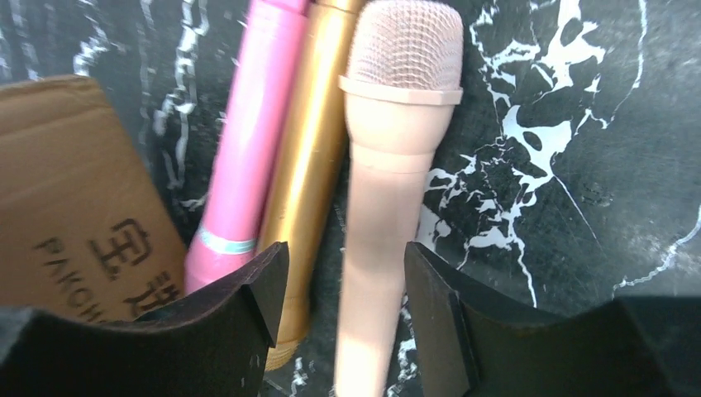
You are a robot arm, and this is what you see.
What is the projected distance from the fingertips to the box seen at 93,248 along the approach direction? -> 2.9 centimeters
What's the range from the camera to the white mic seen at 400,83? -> 13.4 centimeters
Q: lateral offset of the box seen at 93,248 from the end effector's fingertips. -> left: 13.9 centimeters
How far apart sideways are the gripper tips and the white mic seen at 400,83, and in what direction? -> right: 2.7 centimeters
